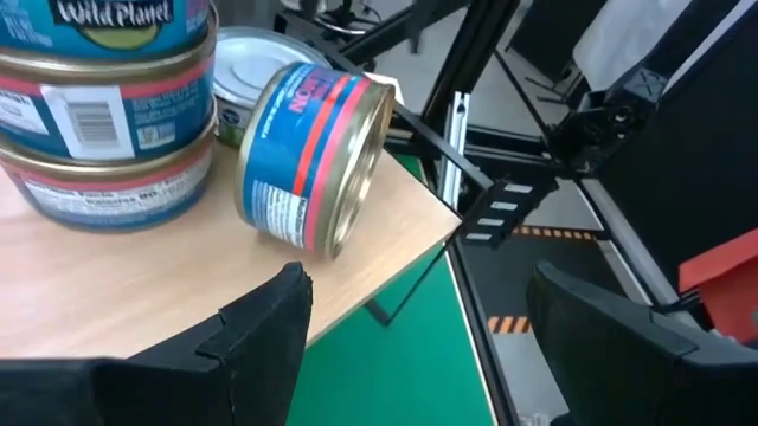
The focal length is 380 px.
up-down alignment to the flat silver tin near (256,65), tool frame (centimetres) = 6.3 up
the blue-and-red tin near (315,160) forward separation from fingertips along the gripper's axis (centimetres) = 4.9
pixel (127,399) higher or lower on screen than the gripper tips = lower
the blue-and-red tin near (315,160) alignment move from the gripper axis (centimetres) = 3.6 to the left, then 2.5 up
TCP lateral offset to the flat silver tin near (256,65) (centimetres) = 8.7 to the left
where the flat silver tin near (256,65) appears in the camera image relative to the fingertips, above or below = above
